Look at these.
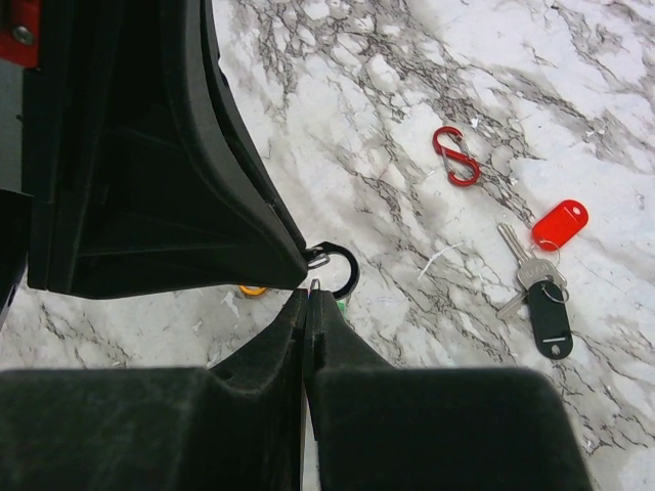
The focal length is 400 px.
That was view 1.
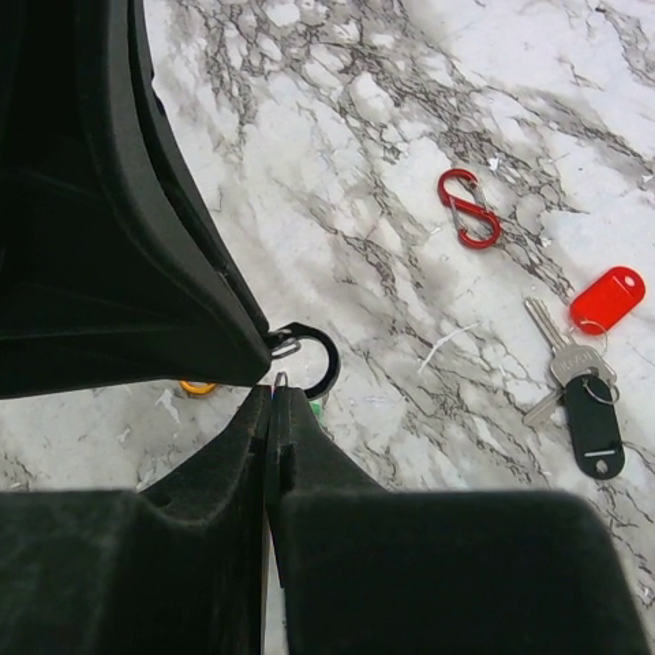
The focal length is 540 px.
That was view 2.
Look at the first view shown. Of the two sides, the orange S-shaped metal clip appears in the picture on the right.
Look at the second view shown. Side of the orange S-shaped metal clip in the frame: right.
